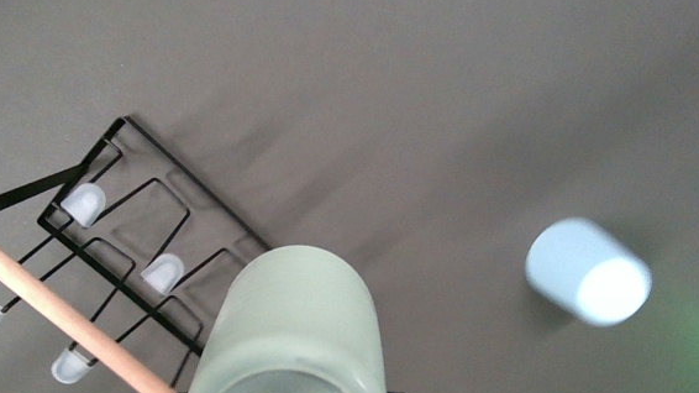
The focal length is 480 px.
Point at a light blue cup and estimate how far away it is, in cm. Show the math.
Location: (589, 272)
Opposite edges: (538, 238), (639, 308)
Apparent span = √((639 − 538)² + (308 − 238)²) = 123 px
True span ≈ 10.2 cm
Depth = focal length × true span / apparent span = 480 × 10.2 / 123 = 39.8 cm
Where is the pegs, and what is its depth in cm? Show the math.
Location: (163, 272)
Opposite edges: (151, 286), (178, 259)
Apparent span = √((178 − 151)² + (286 − 259)²) = 38 px
True span ≈ 2.4 cm
Depth = focal length × true span / apparent span = 480 × 2.4 / 38 = 30.3 cm
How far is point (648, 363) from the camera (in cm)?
50.0
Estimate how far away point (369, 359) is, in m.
0.133
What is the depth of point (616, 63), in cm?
40.1
